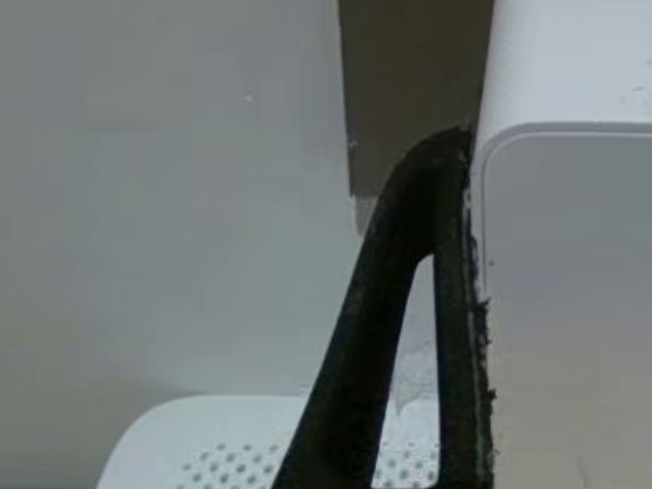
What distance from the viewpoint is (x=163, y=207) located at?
24.2 cm

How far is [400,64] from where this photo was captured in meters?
0.201

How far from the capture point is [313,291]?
0.823ft

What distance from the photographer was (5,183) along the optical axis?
24.5cm

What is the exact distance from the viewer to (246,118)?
22.5 centimetres

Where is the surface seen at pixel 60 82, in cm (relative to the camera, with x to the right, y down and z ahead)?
(-5.1, -3.2, 22.7)

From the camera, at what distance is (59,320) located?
26.8cm

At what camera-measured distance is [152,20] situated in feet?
0.705

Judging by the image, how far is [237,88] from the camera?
0.725ft

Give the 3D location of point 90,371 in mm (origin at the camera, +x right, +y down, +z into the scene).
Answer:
(-55, 31, 277)

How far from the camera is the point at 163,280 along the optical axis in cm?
25.5

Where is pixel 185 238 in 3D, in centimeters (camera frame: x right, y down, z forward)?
(-2.9, -0.1, 24.6)
